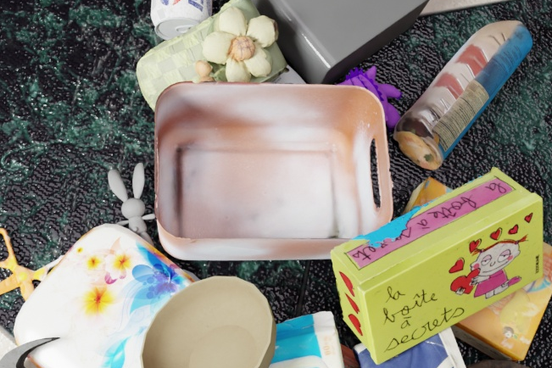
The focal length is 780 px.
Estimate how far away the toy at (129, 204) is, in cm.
94.5
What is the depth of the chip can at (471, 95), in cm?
102.9
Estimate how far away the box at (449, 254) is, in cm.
83.5
